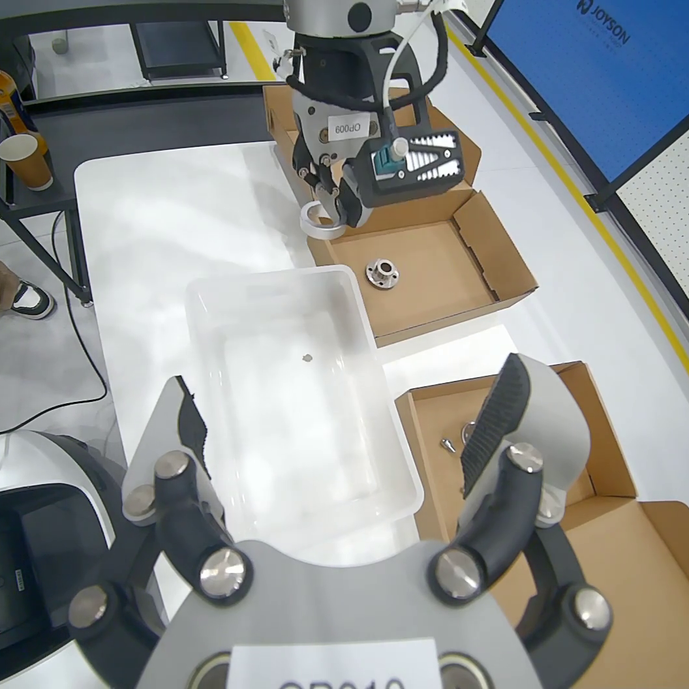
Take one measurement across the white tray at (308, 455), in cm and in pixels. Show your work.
Physical size ≈ 31.2 cm
Opposite edges: (250, 274), (334, 537)
Size in pixels = √((334 - 250)² + (537 - 274)²) = 276 px
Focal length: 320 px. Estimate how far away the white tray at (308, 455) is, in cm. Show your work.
Depth = focal length × physical size / size in pixels = 320 × 31.2 / 276 = 36.2 cm
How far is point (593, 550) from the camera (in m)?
0.36
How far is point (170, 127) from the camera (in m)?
0.86
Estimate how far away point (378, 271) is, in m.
0.49
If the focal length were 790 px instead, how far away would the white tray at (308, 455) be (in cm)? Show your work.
Depth = focal length × physical size / size in pixels = 790 × 31.2 / 276 = 89.3 cm
